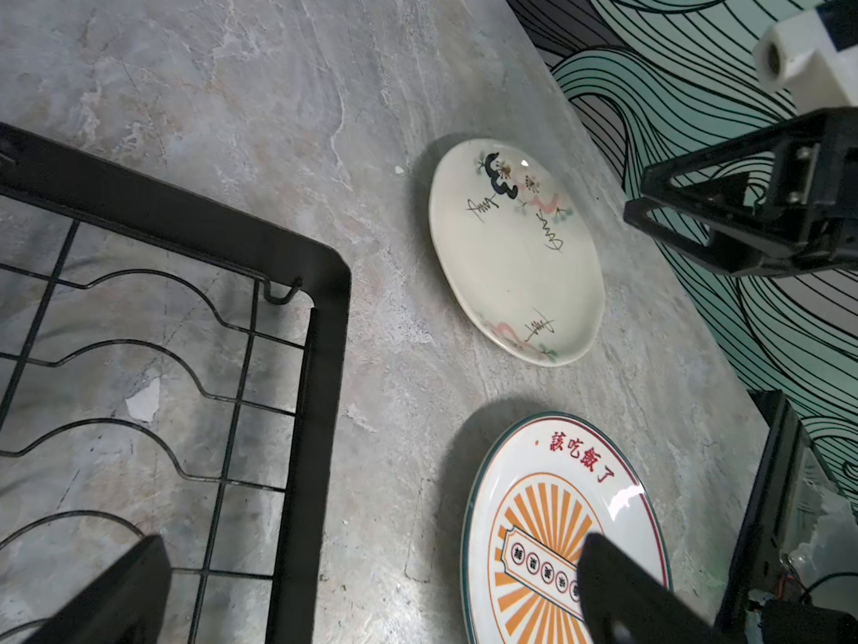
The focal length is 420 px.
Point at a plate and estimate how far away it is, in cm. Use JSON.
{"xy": [510, 230], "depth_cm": 38.6}
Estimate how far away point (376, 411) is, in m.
0.276
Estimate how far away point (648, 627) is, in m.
0.072
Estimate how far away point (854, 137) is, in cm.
20.0
